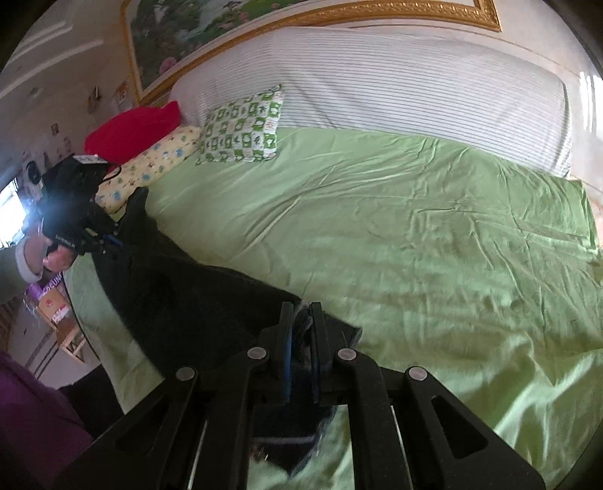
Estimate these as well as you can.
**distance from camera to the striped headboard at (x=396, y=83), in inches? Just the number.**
16.3

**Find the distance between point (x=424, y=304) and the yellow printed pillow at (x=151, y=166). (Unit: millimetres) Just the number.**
909

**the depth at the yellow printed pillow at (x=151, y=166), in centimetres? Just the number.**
69.4

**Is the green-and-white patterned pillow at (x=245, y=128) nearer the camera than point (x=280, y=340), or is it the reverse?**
point (x=280, y=340)

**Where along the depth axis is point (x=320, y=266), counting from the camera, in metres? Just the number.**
0.265

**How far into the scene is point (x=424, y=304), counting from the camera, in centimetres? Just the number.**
19.2

